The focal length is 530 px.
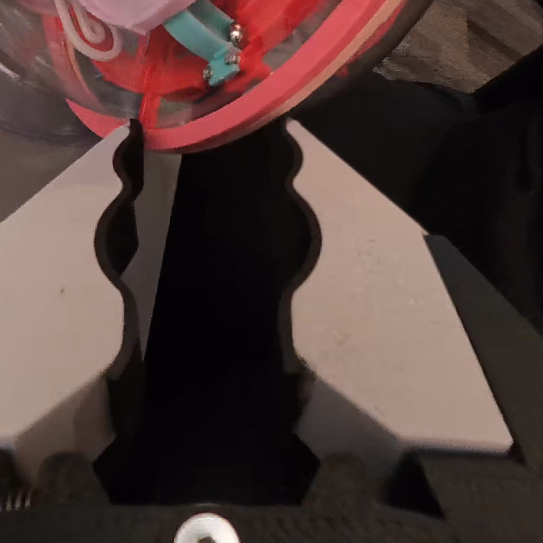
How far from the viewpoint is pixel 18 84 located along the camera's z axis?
0.20 metres

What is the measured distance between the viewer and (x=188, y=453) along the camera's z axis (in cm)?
22.8

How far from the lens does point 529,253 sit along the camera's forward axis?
278 mm

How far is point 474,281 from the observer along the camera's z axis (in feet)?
0.29

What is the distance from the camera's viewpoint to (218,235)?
249mm

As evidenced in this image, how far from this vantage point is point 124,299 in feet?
0.26
